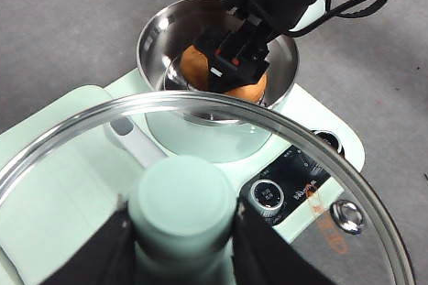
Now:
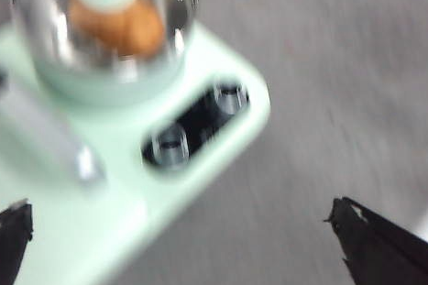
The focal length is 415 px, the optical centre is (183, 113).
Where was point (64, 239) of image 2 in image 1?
hidden
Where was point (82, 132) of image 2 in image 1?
hidden
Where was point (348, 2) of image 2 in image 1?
out of view
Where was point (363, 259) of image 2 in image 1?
on the gripper
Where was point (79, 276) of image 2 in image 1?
out of view
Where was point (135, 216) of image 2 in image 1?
hidden
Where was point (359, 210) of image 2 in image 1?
on the gripper
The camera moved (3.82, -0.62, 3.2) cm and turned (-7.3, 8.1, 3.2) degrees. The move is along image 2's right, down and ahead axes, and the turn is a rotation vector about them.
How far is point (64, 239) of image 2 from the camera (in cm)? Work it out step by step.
Same point in image 1: hidden, so can't triangulate
Estimated depth ≈ 32.2 cm
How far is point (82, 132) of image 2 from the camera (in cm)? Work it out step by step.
Same point in image 1: hidden, so can't triangulate
Estimated depth ≈ 38.9 cm
